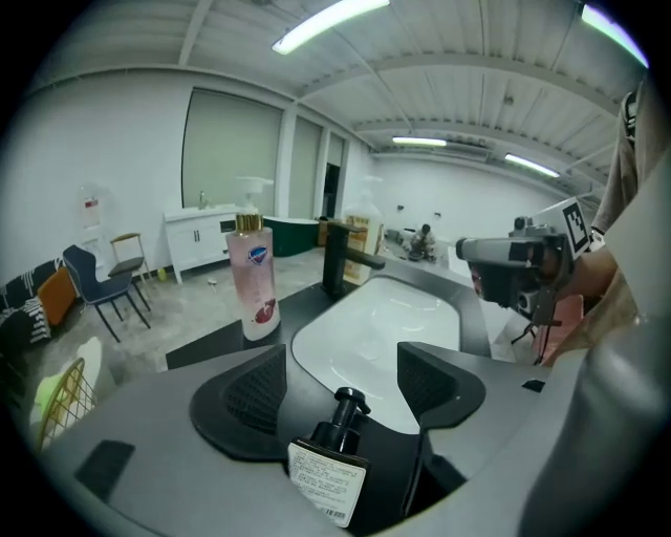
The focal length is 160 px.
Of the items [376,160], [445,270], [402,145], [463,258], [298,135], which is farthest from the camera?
[376,160]

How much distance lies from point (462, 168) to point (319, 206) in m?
3.86

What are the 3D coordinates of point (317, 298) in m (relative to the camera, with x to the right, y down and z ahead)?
(-0.061, 0.078, 0.397)

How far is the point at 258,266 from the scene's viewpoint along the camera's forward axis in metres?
0.21

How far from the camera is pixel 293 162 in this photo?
2656mm

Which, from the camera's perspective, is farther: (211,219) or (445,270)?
(445,270)

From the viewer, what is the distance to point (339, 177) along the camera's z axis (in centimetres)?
392.4

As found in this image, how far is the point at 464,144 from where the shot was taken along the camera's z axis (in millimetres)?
2461

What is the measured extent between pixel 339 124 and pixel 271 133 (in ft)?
5.24

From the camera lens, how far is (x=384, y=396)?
199 mm

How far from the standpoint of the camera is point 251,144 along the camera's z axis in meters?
1.95

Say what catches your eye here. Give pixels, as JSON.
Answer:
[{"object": "fallen bottle", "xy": [327, 475]}]

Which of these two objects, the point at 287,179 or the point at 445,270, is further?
the point at 445,270

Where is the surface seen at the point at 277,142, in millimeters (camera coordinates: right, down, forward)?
(-1139, -2243, 2281)

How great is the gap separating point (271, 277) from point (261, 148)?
3.02 metres

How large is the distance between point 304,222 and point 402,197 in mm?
3322

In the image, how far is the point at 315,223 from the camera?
2.86 m

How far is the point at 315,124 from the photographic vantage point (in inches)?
104.08
